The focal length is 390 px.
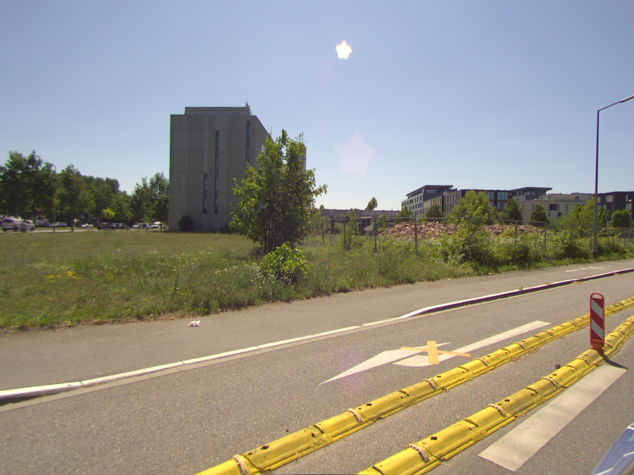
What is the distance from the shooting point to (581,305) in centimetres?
828

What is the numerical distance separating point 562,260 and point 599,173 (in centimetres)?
696

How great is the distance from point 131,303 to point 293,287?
3.07 metres

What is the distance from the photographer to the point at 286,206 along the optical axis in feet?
54.0

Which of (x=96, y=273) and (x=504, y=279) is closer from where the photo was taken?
(x=96, y=273)

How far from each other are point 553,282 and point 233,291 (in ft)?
32.0

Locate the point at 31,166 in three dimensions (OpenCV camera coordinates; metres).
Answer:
(-37.30, -9.01, 52.02)

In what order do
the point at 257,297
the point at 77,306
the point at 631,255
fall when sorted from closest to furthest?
the point at 77,306 → the point at 257,297 → the point at 631,255

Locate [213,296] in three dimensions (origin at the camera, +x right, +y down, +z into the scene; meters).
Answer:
(-1.94, 1.06, 7.45)

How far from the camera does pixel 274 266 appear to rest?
30.6 feet

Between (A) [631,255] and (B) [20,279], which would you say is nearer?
(B) [20,279]

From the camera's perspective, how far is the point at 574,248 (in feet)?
67.7

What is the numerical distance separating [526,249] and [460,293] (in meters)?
9.56

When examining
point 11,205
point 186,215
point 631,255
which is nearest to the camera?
point 631,255

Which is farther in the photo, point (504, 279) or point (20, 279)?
point (504, 279)

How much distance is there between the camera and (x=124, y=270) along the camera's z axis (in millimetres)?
10403

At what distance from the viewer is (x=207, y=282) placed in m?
8.58

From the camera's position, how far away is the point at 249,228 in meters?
16.6

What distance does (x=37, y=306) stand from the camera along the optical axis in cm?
587

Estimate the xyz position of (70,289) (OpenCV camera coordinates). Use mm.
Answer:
(-4707, 955, 7620)

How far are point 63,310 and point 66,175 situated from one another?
6483 centimetres

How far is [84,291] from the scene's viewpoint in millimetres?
7227

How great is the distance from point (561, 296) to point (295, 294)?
6574mm
